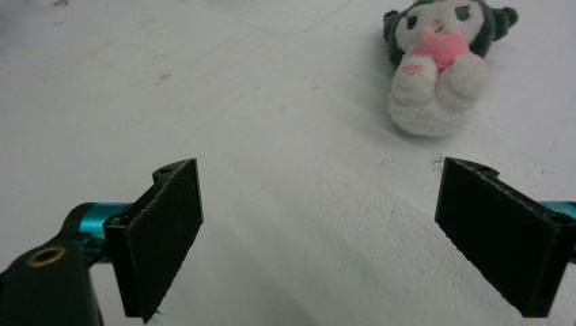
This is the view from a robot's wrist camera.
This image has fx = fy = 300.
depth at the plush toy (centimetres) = 15
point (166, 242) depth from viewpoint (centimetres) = 8
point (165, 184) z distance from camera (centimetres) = 8
